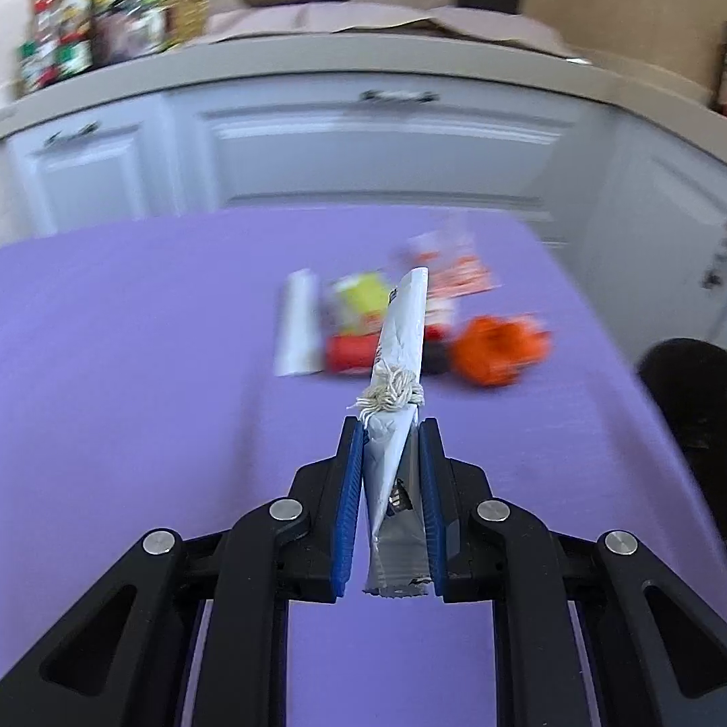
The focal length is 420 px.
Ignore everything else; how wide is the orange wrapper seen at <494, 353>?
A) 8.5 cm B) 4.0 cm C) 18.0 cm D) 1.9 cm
B
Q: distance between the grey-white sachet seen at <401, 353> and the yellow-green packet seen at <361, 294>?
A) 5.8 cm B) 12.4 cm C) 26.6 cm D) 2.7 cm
B
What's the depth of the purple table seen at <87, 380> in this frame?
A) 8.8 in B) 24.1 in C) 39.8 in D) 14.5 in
A
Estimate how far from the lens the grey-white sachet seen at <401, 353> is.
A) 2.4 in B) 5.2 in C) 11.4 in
B
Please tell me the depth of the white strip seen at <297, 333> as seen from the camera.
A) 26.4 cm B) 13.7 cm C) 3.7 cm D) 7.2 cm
A
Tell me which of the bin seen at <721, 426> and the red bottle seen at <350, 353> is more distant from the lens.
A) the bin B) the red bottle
A
